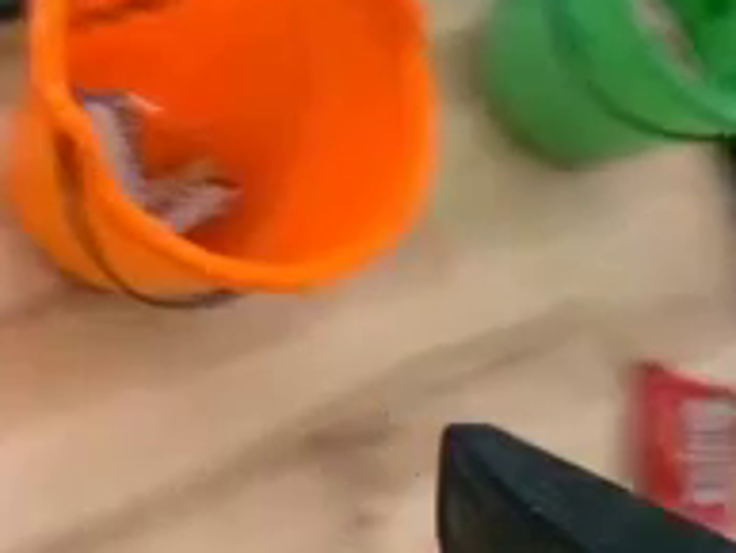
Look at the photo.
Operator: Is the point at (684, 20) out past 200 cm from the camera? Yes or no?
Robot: no
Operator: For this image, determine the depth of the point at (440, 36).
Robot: 70.4 cm
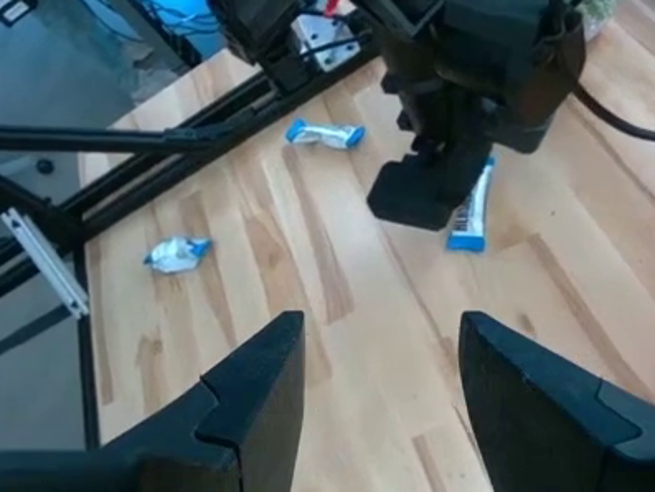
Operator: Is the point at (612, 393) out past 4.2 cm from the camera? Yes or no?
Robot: yes
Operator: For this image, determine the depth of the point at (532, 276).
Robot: 45.2 cm
